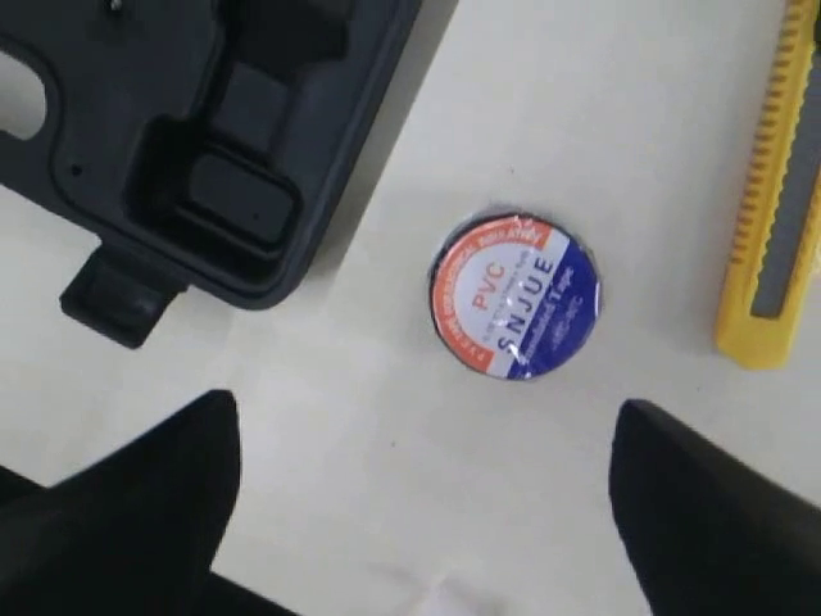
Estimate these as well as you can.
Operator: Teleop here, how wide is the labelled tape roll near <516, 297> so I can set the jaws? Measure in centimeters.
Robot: 5.2 centimeters
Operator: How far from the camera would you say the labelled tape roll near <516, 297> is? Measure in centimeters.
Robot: Approximately 19.8 centimeters.
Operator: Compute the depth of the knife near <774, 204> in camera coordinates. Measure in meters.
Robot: Roughly 0.186 meters from the viewpoint.
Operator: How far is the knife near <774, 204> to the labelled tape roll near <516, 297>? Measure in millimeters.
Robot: roughly 79 millimeters
